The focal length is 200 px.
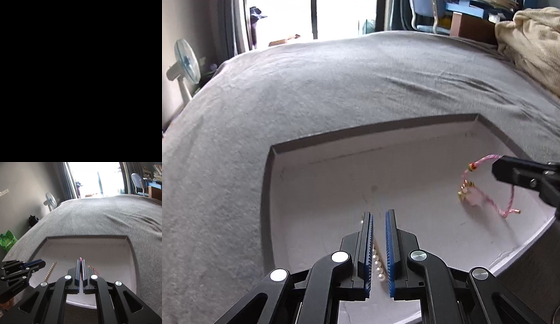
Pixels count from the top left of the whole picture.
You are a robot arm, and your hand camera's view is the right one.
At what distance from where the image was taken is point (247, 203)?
0.616 ft

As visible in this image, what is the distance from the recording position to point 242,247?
151 mm

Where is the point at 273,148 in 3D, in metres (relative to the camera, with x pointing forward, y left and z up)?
(0.201, 0.096, 0.015)

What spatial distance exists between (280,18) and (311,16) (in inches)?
20.18

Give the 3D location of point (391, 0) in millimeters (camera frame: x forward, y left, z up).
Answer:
(1692, -288, 1833)

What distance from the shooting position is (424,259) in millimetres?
73

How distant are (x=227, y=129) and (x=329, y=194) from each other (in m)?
0.241

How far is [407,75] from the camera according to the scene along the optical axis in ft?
1.467

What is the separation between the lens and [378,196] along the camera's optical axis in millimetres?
196

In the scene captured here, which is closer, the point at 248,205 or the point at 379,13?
the point at 248,205

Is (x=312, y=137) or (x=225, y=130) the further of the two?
(x=225, y=130)

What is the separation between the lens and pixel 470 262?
14.0cm

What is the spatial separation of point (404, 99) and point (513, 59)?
3.195 feet

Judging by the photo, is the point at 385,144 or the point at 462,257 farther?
the point at 385,144

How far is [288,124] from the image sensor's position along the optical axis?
292mm

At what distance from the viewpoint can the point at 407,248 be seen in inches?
3.32

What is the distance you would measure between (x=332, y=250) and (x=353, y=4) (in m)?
2.700
